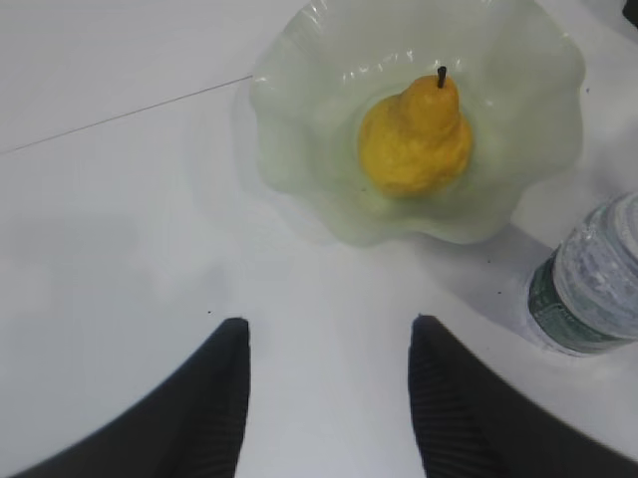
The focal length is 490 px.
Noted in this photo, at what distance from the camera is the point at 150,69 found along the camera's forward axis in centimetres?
44.9

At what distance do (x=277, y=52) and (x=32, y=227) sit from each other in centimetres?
24.5

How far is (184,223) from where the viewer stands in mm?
382

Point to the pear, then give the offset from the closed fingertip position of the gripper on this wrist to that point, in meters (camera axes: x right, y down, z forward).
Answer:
[417, 138], offset (0.058, -0.083, 0.179)

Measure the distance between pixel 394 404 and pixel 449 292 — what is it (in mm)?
81

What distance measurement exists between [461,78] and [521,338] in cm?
19.9

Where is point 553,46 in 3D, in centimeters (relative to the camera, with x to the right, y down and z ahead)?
(15.5, -11.7, 32.8)

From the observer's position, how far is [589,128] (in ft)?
1.169

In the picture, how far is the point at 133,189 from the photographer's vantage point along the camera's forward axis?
402 mm

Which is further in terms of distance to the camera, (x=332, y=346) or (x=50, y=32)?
(x=50, y=32)

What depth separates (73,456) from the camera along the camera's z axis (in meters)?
0.066

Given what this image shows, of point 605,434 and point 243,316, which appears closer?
point 605,434

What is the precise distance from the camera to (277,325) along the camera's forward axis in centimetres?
33.8

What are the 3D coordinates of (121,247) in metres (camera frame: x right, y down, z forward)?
(-0.154, 0.019, 0.383)

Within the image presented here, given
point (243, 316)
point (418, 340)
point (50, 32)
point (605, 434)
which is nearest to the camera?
point (418, 340)

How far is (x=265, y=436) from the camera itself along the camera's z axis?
12.28 inches

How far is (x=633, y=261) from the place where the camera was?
0.187 metres

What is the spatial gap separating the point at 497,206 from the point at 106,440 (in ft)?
0.888
